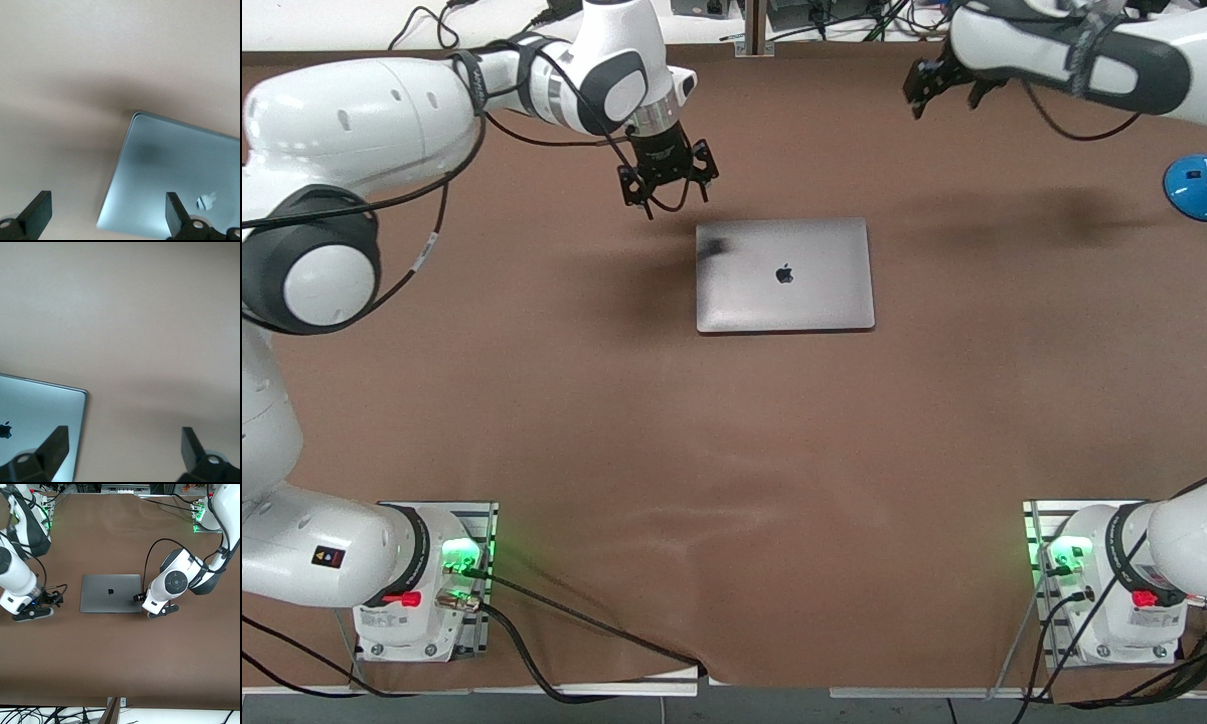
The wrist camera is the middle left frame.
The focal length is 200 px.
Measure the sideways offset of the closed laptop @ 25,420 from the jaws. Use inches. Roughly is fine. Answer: 9 inches to the left, roughly.
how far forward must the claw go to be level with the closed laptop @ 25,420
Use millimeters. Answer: 227 millimeters forward.
